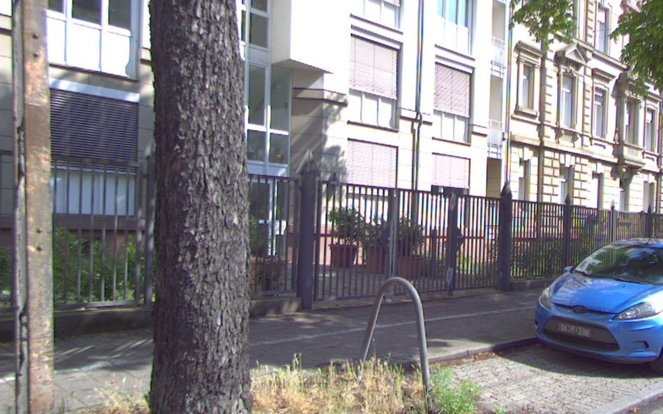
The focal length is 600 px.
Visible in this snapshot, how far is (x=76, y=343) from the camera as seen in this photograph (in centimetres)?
662

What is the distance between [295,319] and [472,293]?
15.7 ft

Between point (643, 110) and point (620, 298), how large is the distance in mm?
28097

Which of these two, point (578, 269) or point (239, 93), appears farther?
point (578, 269)

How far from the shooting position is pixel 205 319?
26.5ft

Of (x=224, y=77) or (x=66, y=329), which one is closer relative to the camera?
(x=224, y=77)

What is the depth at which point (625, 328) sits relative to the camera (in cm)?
634

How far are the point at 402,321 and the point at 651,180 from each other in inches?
1158

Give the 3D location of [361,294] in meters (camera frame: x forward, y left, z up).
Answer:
(10.97, -0.57, -1.54)

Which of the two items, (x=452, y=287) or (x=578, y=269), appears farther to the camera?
(x=452, y=287)

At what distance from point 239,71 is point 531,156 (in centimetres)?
2187

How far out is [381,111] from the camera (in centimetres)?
1876

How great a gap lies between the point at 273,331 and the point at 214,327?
755 mm

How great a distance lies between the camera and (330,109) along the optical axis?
17.2m

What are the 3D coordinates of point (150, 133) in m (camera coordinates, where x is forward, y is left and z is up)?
(13.88, 4.00, 1.57)

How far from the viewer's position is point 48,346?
256 inches

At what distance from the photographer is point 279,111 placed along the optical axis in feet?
61.3

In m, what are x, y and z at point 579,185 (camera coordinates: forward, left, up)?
(26.00, -11.03, 0.94)

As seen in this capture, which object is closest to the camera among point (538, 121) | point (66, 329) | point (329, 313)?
point (66, 329)

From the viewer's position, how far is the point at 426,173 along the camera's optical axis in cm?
1980

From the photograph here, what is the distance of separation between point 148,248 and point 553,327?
9.47 metres

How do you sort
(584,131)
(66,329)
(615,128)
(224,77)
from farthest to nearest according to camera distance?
(615,128)
(584,131)
(66,329)
(224,77)

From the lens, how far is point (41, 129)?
2.91 metres
